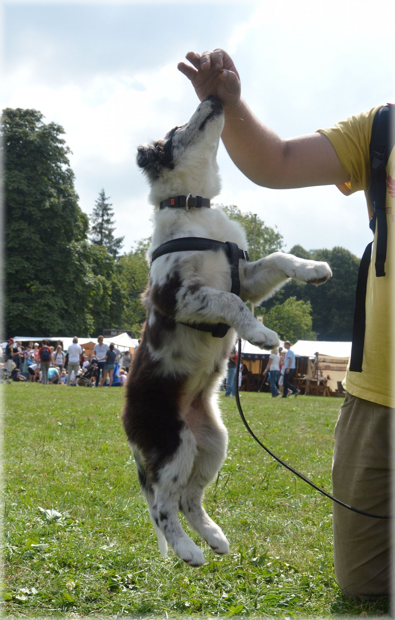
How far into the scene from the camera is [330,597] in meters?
3.04

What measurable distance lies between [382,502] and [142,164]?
2.55 metres

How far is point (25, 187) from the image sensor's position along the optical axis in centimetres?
3089

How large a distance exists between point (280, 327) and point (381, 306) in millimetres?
42011

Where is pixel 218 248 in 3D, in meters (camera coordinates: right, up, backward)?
(0.11, 0.32, -2.61)

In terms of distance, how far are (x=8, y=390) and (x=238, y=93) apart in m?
15.3

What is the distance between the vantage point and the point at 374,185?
9.21 feet

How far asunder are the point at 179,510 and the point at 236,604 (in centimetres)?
79

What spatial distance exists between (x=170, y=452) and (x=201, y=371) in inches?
17.5

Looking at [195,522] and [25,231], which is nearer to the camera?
[195,522]

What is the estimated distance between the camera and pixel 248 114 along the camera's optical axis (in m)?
2.81

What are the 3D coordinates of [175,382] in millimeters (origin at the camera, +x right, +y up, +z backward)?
(-118, -382, -2643)

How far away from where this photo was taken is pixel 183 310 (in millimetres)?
2475

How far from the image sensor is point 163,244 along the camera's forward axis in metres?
2.54

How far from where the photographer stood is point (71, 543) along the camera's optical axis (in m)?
3.61

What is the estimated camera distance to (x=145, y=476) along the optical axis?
2646mm

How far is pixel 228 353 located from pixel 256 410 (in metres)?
11.2

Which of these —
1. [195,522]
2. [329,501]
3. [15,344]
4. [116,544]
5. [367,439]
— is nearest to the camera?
[195,522]

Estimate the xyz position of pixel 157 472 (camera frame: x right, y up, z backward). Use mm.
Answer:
(-195, -800, -2475)

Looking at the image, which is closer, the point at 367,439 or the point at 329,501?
the point at 367,439

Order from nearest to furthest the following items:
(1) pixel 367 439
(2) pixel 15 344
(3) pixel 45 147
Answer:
1. (1) pixel 367 439
2. (2) pixel 15 344
3. (3) pixel 45 147

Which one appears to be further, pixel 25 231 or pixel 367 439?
pixel 25 231

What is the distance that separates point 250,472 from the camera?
605 centimetres
